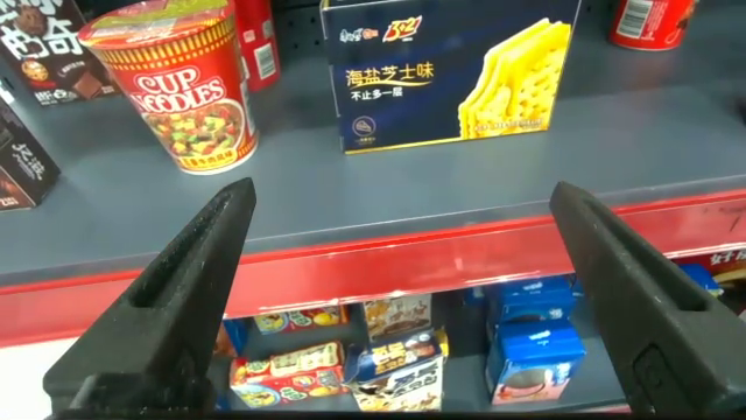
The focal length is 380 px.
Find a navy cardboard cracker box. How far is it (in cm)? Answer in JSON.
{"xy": [452, 71], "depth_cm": 25.9}
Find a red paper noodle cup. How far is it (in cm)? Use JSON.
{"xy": [187, 86], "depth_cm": 23.8}
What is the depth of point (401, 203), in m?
0.253
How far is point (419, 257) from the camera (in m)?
0.246
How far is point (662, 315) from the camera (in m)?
0.078
